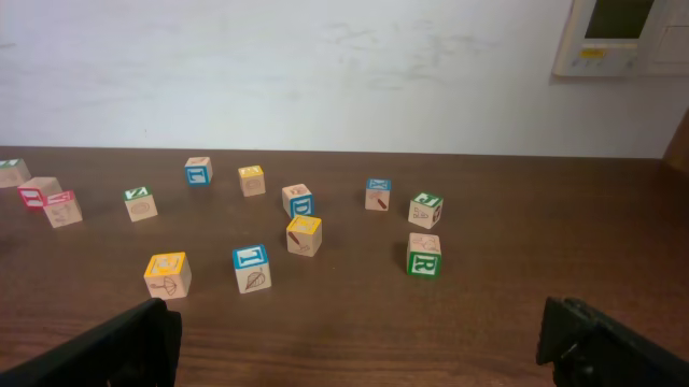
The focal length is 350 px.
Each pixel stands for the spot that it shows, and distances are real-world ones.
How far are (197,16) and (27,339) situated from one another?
45.8cm

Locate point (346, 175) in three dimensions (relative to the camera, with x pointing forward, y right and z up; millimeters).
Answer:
(552, 7, 26)

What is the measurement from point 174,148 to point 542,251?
60.0 cm

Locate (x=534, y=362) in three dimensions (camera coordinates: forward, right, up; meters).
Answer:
(0.272, 0.152, -0.134)

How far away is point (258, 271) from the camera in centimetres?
32.5

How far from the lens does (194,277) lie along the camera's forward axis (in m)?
0.350

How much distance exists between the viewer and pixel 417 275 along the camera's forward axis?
0.357 m

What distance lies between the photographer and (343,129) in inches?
24.10

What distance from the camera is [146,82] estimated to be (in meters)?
0.574

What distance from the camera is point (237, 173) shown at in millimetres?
553

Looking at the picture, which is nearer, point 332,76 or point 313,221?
point 313,221

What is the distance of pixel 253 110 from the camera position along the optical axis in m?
0.597

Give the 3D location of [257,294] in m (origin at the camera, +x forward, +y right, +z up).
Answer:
(0.332, -0.080, -0.097)

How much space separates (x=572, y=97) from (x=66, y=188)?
0.808 meters

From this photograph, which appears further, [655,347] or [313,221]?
[313,221]

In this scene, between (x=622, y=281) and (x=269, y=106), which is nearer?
(x=622, y=281)

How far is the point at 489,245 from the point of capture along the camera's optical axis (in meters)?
0.402

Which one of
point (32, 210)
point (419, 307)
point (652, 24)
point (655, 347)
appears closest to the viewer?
point (655, 347)

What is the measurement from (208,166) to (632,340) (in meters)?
0.518

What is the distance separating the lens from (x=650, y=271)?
1.204 feet

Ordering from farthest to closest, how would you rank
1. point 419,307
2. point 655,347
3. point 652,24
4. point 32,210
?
1. point 652,24
2. point 32,210
3. point 419,307
4. point 655,347

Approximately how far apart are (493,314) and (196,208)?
37.3 centimetres

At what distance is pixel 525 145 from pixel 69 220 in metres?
0.706
